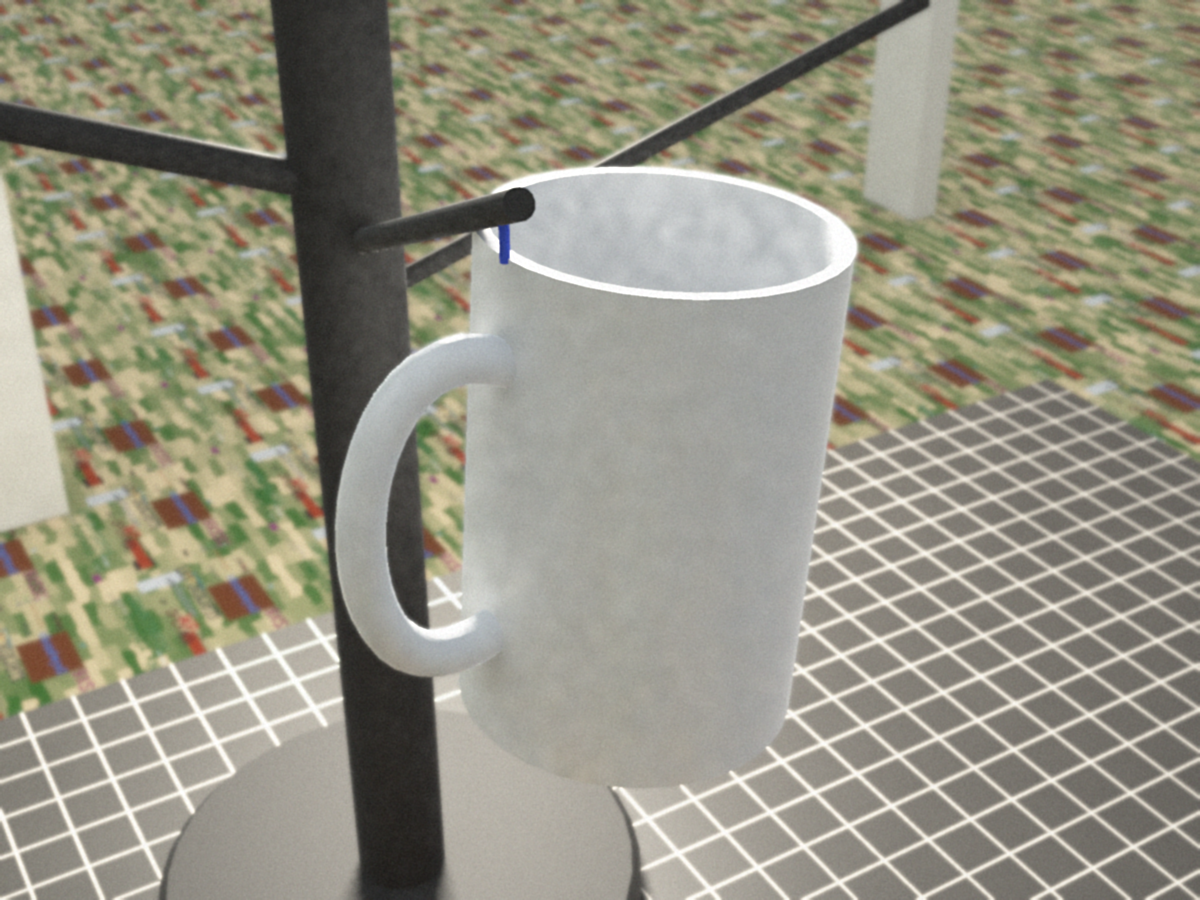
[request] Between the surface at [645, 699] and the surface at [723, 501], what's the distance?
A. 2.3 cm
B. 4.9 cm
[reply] B
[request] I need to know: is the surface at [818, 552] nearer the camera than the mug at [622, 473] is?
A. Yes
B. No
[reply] B
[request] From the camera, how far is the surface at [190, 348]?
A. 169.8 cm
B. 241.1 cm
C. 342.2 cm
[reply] B
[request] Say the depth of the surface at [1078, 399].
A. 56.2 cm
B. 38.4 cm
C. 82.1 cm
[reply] C
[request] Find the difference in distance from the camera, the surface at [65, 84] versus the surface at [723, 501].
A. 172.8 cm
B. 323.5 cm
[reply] B
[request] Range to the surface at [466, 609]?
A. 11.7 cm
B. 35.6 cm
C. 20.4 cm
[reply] B
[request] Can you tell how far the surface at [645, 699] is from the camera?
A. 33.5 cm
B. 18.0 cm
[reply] A
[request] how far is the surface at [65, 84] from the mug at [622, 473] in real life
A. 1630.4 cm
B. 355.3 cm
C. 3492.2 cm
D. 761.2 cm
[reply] B
